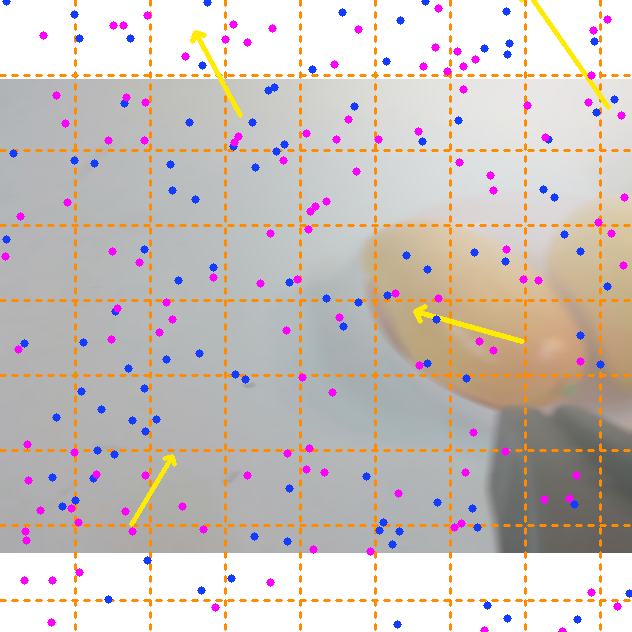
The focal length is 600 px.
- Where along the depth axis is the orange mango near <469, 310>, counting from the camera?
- Roughly 23.3 centimeters.
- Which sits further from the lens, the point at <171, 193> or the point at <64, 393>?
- The point at <171, 193>, by depth.
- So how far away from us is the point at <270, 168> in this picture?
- Roughly 43.2 centimeters from the viewpoint.
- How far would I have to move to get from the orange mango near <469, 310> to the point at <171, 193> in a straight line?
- Estimated: 25.2 centimeters.
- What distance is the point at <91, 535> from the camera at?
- It's 23.2 centimeters away.
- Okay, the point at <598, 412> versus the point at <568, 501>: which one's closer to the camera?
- Pretty sure it's the point at <568, 501>.
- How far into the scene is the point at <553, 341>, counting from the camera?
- Maybe 22.3 centimeters.
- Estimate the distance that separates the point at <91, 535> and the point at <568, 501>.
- 20.3 centimeters or so.
